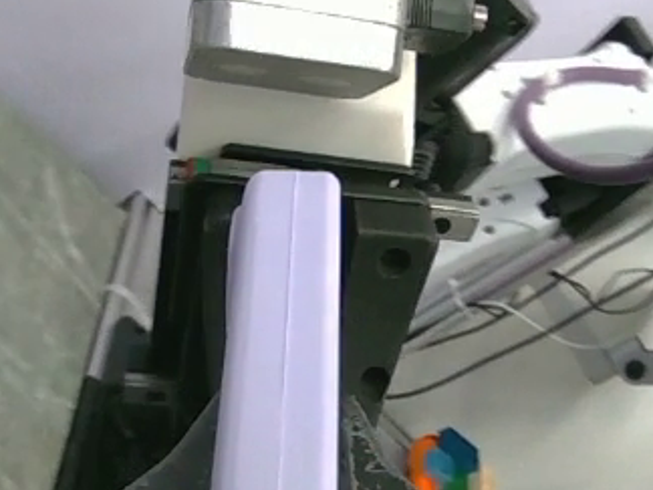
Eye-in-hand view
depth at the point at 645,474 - 129.1 cm
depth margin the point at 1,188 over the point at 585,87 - 23.0 cm
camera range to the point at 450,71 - 28.0 cm
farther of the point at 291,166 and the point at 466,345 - the point at 466,345
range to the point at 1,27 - 75.4 cm
